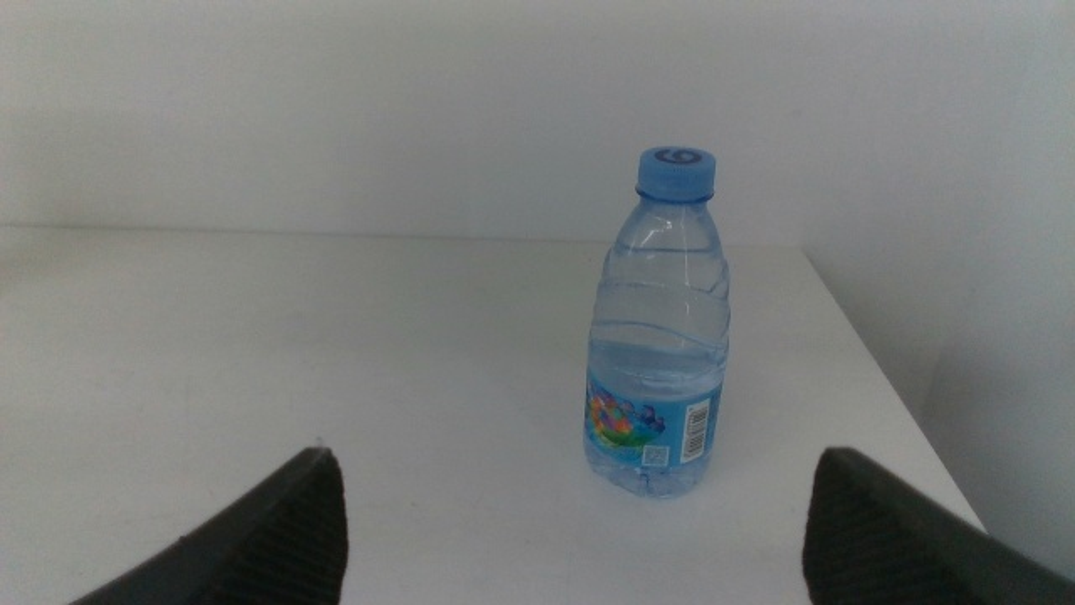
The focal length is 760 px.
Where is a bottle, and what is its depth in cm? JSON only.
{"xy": [659, 328], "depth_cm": 33.1}
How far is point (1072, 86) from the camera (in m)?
0.521
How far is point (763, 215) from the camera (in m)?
0.641
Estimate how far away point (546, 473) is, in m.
0.397
